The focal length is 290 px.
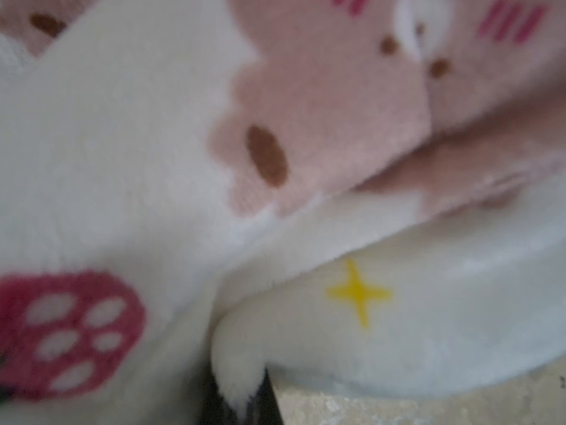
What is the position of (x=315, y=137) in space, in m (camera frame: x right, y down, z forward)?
(0.006, -0.014, 0.061)

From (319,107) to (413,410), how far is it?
0.146 m

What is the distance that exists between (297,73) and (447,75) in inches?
1.19

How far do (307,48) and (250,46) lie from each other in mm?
12

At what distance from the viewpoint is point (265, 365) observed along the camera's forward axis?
7.8 cm

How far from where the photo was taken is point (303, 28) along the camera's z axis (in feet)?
0.196

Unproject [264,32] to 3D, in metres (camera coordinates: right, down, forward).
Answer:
(-0.004, -0.035, 0.060)

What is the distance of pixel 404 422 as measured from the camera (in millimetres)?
145

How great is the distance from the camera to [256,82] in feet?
0.196

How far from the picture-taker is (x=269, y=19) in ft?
0.196

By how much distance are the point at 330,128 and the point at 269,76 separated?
0.63 inches

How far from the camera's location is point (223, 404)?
0.070 metres

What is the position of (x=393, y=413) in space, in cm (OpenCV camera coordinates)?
(5.0, 8.7, 14.4)

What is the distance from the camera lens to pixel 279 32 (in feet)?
0.196

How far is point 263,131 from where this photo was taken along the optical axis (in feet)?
0.198

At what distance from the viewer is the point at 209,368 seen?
84 millimetres
